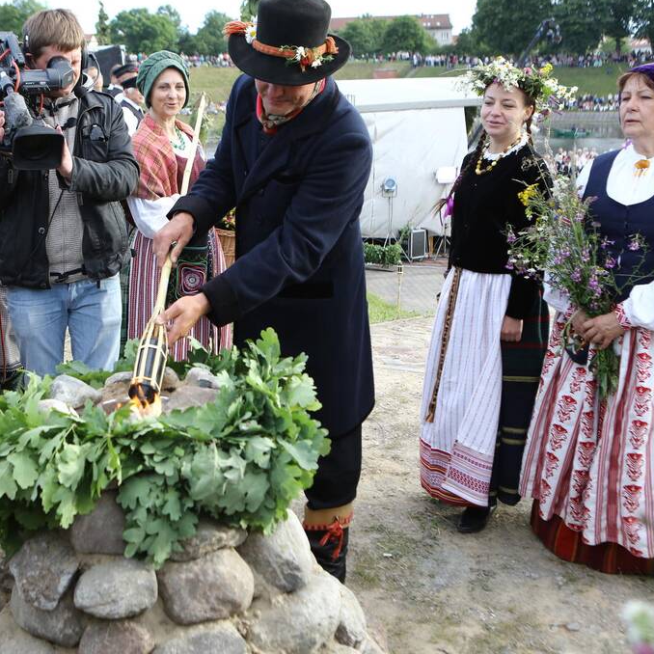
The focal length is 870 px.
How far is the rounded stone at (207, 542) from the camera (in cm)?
225.4
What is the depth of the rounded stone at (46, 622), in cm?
229.3
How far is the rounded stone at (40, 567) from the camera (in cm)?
229.9
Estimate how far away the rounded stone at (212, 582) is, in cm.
226.0
